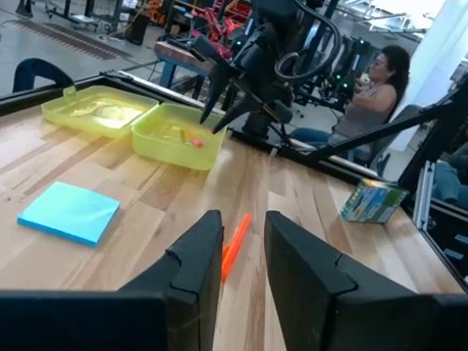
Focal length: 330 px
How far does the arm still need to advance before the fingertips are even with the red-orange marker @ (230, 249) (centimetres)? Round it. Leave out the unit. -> 23
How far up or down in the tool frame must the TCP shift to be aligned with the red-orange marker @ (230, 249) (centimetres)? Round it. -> down 16
